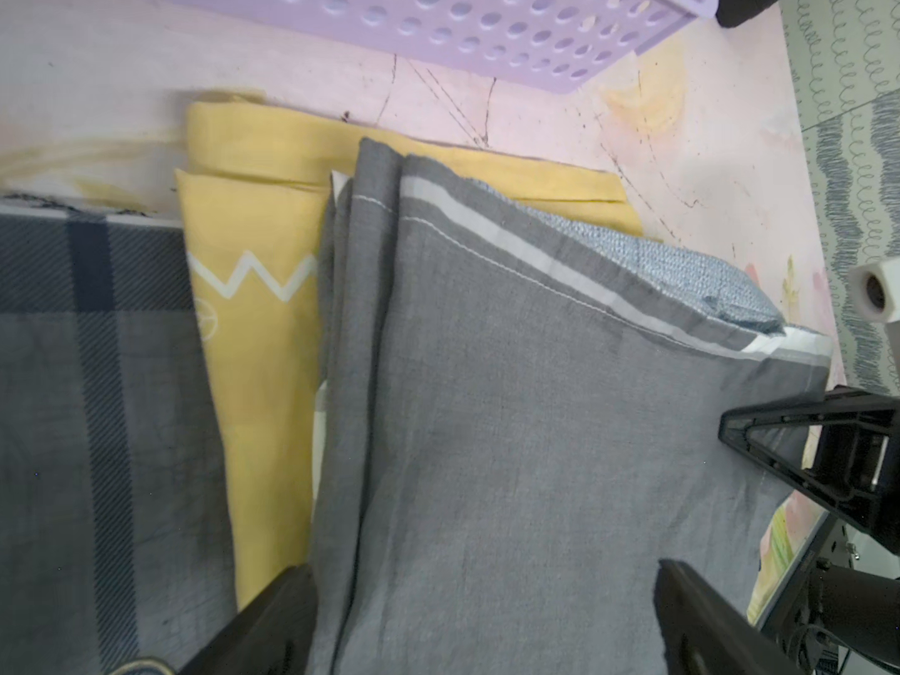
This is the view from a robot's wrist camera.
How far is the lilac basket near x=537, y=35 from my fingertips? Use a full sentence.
Right now, the lilac basket near x=537, y=35 is 20.3 cm from the gripper tips.
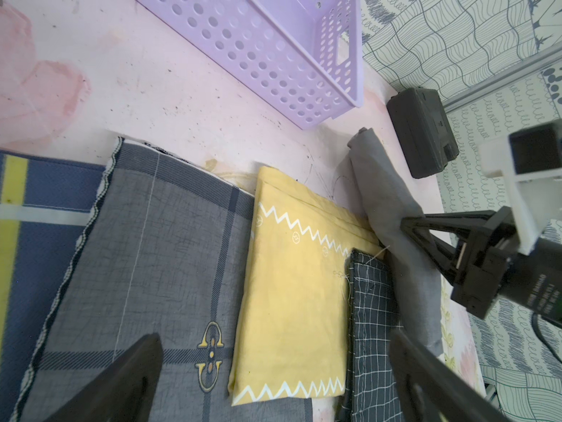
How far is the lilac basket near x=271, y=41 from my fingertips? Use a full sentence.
Right now, the lilac basket near x=271, y=41 is 23.9 cm from the gripper tips.
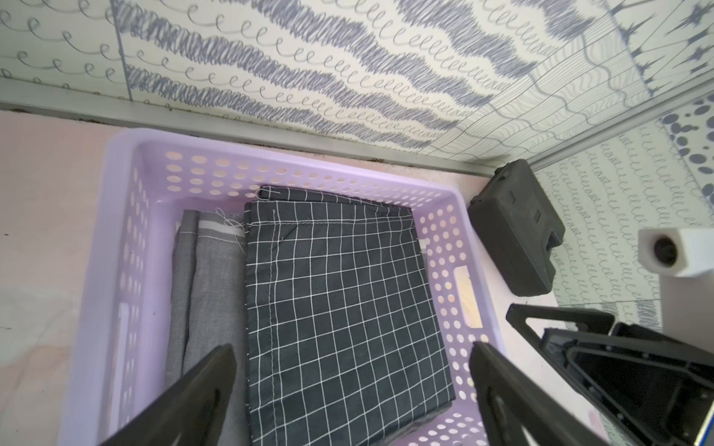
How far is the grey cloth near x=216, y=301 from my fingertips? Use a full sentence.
Right now, the grey cloth near x=216, y=301 is 13.9 cm from the gripper tips.
